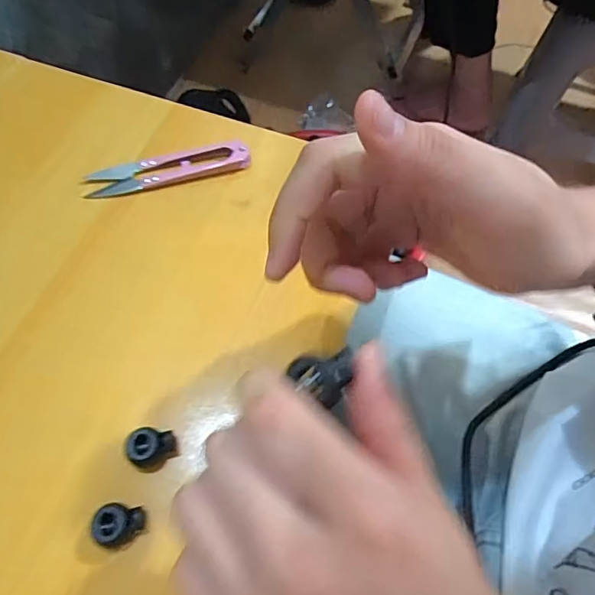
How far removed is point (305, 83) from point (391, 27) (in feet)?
0.94

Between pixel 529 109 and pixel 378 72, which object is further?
pixel 378 72

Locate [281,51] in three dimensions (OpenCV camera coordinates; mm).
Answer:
(-34, -503, 1032)

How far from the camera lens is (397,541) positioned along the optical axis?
0.403ft

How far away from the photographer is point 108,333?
268 millimetres

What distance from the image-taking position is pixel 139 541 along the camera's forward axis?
0.722 ft

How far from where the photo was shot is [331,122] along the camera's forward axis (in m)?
0.96

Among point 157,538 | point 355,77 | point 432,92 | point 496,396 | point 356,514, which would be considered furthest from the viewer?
point 355,77

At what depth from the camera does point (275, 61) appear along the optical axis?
1.05 meters

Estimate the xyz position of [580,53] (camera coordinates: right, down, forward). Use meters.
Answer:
(0.441, -0.380, 0.784)

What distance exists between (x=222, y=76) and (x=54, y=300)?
2.963ft

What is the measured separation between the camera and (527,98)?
902 mm

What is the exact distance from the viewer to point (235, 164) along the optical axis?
0.31 metres

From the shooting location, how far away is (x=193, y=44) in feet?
3.35

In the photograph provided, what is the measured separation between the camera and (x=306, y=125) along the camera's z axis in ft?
3.15

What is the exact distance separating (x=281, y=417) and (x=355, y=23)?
1048 millimetres

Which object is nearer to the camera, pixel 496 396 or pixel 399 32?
pixel 496 396

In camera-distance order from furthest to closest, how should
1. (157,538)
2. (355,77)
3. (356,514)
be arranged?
(355,77) → (157,538) → (356,514)

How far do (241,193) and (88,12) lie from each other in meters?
0.63

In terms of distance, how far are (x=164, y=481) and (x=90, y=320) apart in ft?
0.32

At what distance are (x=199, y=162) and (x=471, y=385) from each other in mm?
223

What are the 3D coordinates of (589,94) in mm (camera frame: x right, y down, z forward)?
(619, -431, 1069)

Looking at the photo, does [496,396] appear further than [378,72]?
No
